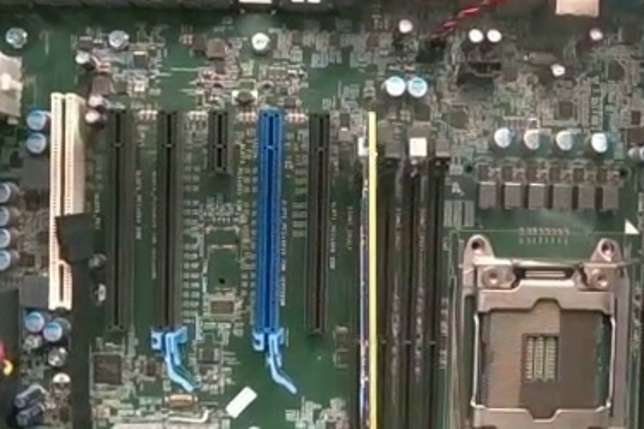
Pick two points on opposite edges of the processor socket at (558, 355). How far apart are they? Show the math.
Real span ≈ 7.6 cm
Edges: (450, 354), (625, 357)
Span in pixels = √((625 - 450)² + (357 - 354)²) = 175 px
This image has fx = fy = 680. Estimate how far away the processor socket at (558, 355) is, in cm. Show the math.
Distance from the camera = focal length · real span / span in pixels = 680 · 7.6 / 175 = 29.5 cm
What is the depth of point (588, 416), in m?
0.285
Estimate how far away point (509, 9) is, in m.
0.274
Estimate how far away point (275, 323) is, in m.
0.277
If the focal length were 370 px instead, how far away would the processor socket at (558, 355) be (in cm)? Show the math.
Distance from the camera = focal length · real span / span in pixels = 370 · 7.6 / 175 = 16.1 cm
